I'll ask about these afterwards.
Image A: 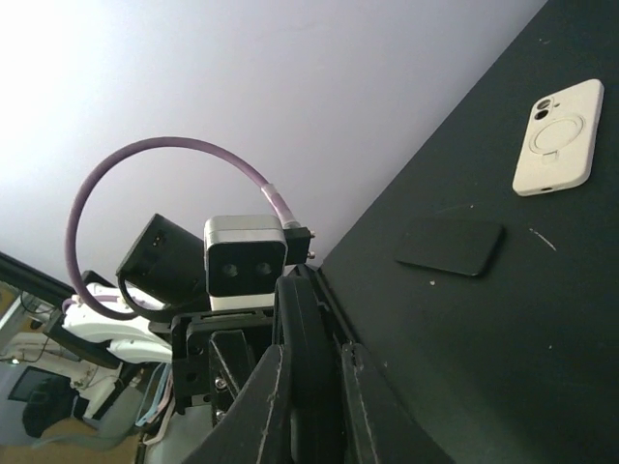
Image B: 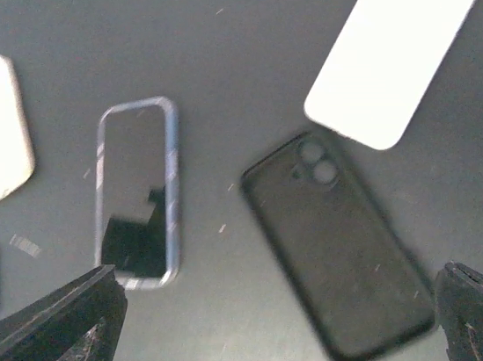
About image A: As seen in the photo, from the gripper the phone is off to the right.
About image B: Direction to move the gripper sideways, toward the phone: right.
